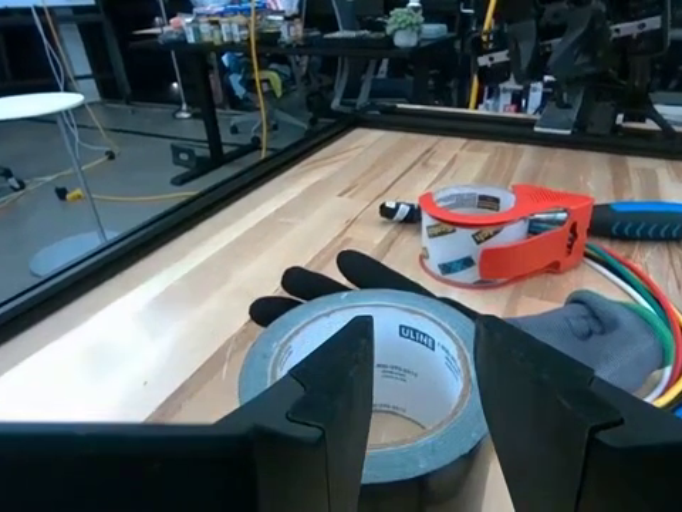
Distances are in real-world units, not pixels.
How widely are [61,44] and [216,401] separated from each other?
5.075 meters

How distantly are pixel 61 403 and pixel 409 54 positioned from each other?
1930 mm

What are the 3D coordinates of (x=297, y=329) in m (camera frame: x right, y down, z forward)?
(-0.019, 0.033, 0.209)

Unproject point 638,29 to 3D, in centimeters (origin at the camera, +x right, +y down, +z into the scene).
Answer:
(27.5, -20.9, 40.3)

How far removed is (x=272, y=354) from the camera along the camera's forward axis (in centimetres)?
19.5

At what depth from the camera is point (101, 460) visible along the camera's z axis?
0.036m

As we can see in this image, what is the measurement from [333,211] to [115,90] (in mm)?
5141

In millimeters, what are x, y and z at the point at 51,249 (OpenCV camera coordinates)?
(-1310, -28, 2176)

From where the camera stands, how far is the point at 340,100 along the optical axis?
3.054 metres

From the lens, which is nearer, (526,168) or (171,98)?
(526,168)

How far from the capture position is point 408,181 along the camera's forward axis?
21.65 inches

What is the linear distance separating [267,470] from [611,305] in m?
0.278

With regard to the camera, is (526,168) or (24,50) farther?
(24,50)

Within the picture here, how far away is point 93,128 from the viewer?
4031 mm

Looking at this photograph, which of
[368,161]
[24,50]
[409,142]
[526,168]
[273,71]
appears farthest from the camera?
[24,50]

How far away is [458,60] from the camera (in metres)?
2.245

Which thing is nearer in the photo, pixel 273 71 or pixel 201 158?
pixel 201 158

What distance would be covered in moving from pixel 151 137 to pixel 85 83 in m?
1.503

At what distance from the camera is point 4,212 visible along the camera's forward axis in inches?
103.69

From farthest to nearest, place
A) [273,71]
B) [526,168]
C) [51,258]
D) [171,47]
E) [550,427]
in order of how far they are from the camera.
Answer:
[273,71] → [171,47] → [51,258] → [526,168] → [550,427]

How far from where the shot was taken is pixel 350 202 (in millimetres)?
507

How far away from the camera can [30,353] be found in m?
0.318
